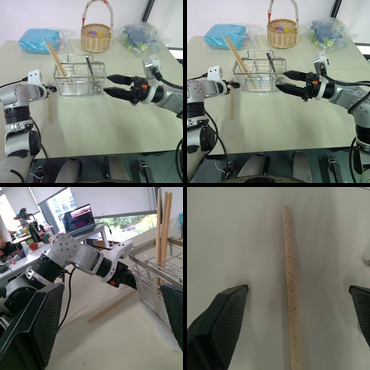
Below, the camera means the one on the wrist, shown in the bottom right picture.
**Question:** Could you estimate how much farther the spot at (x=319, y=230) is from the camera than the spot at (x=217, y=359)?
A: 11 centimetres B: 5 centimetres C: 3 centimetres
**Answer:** B

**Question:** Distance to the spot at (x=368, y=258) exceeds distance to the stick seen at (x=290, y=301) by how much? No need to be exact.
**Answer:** 2 centimetres

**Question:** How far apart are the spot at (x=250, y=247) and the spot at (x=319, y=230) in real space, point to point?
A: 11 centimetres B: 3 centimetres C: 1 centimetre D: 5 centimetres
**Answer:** D

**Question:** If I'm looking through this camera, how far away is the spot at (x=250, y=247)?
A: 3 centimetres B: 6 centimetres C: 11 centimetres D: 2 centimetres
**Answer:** C

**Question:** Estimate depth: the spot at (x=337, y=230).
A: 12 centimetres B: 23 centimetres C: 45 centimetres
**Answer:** A

